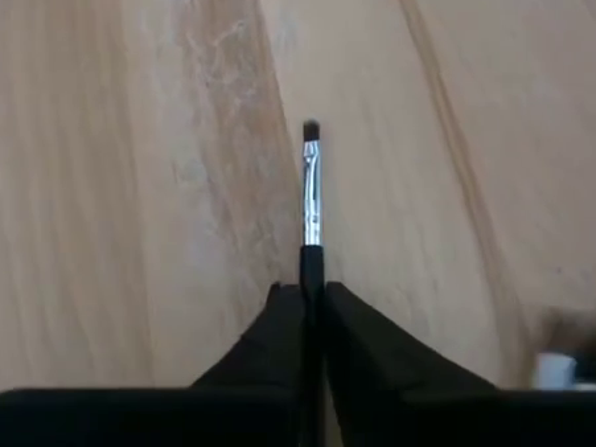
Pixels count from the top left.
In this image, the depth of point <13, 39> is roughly 3.5 inches.
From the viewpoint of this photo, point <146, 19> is 3.5 inches away.
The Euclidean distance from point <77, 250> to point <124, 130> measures 1.0 inches.
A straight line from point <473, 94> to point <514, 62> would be 0.4 inches long.
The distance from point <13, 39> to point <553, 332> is 4.7 inches.
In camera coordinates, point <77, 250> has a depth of 3.1 inches.
